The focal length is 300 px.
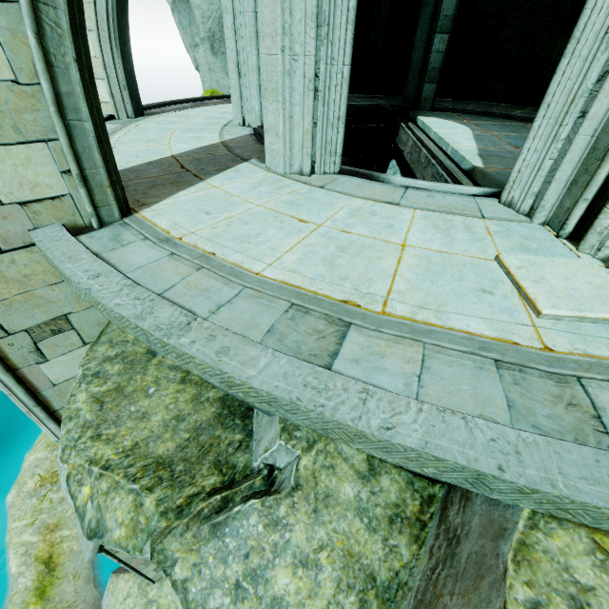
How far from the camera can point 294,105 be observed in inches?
153

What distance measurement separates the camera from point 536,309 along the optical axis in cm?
214

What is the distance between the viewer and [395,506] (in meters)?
1.79

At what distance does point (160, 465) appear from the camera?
2.09 meters

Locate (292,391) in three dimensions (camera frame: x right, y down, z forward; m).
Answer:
(-0.06, 0.43, 1.50)

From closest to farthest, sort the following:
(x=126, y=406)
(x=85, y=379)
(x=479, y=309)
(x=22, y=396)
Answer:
(x=479, y=309) → (x=126, y=406) → (x=85, y=379) → (x=22, y=396)

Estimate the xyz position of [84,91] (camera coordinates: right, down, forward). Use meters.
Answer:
(-1.81, -1.75, 2.50)

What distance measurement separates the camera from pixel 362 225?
3.18 m

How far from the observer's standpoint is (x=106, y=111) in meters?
7.32

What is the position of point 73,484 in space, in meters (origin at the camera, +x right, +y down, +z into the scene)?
(-1.55, 1.21, 2.05)

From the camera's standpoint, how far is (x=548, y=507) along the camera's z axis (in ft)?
4.12

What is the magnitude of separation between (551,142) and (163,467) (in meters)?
4.55

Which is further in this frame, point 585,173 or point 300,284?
point 585,173

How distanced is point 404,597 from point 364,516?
1.19 ft

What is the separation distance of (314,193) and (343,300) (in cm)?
214

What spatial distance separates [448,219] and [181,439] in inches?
132

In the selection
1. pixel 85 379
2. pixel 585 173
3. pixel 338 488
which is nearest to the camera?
pixel 338 488

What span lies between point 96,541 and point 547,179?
4960 millimetres

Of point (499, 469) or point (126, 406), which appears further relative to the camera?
point (126, 406)

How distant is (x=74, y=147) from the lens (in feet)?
8.52

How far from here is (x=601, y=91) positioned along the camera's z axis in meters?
2.60

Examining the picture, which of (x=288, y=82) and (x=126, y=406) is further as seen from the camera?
(x=288, y=82)

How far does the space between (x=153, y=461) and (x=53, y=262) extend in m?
1.67
